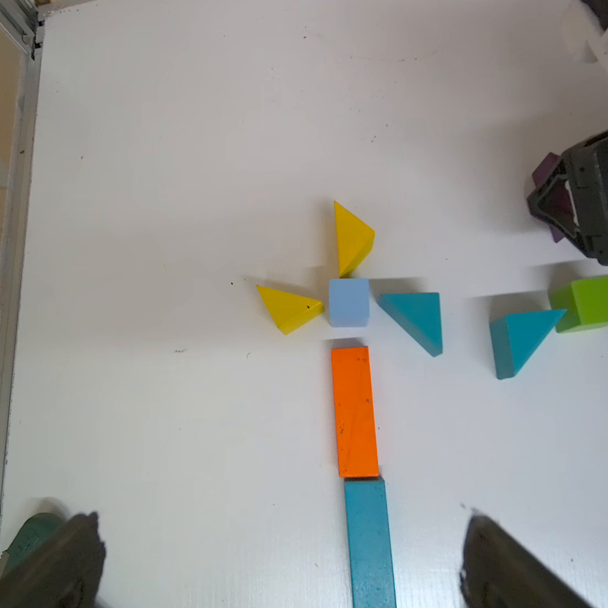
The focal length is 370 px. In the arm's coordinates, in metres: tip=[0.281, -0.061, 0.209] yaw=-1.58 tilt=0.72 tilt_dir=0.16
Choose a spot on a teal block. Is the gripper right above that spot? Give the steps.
Teal block: pixel (365, 493)
Spot straight below the gripper: (318, 459)
Gap right in the image ≈ 0.034 m
Gap up in the image ≈ -0.020 m
Image right, in the arm's axes = (cos(yaw), sin(yaw)) = (cos(-1.58), sin(-1.58)) = (-0.009, -1.000)
Image up, in the arm's axes = (-sin(yaw), cos(yaw)) = (1.000, -0.009)
Move = gap right × image right + gap up × image up = 0.034 × (-0.009, -1.000) + (-0.020) × (1.000, -0.009) = (-0.020, -0.034) m
Goal = tip + move = (0.281, -0.061) + (-0.020, -0.034) = (0.261, -0.095) m
Length of the move = √((-0.020)² + (-0.034)²) = 0.039 m
Lined up (within 0.02 m)? 0.039 ≥ 0.02, so no
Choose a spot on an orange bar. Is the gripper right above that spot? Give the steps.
Orange bar: pixel (354, 403)
Spot straight below the gripper: (318, 459)
Gap right in the image ≈ 0.030 m
Gap up in the image ≈ 0.039 m
Image right, in the arm's axes = (cos(yaw), sin(yaw)) = (cos(-1.58), sin(-1.58)) = (-0.009, -1.000)
Image up, in the arm's axes = (-sin(yaw), cos(yaw)) = (1.000, -0.009)
Move = gap right × image right + gap up × image up = 0.030 × (-0.009, -1.000) + 0.039 × (1.000, -0.009) = (0.039, -0.030) m
Goal = tip + move = (0.281, -0.061) + (0.039, -0.030) = (0.320, -0.091) m
Length of the move = √(0.039² + (-0.030)²) = 0.049 m
Lined up (within 0.02 m)? 0.049 ≥ 0.02, so no
